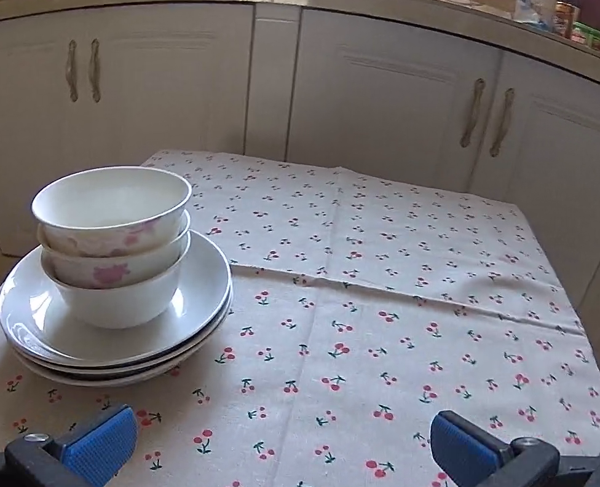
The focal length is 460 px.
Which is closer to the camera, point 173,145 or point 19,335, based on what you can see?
point 19,335

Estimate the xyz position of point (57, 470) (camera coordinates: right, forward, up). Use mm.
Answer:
(-44, 66, -39)

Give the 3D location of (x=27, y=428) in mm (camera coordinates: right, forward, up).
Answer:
(-180, 244, -117)

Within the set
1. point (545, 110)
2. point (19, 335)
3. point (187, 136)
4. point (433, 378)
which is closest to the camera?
point (19, 335)

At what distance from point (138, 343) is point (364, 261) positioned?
24.8 centimetres

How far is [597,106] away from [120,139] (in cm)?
100.7

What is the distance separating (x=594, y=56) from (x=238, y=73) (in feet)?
2.232

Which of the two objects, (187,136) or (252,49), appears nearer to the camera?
(252,49)

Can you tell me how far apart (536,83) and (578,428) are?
0.700 m

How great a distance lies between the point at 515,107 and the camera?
2.600ft

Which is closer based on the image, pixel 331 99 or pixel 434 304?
pixel 434 304

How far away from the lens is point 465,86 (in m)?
0.798

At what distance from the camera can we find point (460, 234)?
1.766 ft

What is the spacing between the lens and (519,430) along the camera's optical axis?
11.12 inches

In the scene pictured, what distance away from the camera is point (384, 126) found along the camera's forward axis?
34.01 inches

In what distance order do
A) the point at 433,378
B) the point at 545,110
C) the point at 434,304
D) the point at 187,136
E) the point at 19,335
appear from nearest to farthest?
1. the point at 19,335
2. the point at 433,378
3. the point at 434,304
4. the point at 545,110
5. the point at 187,136

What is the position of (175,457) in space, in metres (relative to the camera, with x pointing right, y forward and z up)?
(-0.075, 0.245, -0.127)

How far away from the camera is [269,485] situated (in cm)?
23.4

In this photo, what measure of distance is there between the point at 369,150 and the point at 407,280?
505mm

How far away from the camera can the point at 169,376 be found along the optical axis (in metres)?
0.303

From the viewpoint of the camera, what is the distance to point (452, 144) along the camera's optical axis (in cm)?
85.8

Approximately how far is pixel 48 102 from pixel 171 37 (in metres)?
0.347

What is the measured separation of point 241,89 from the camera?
0.865m
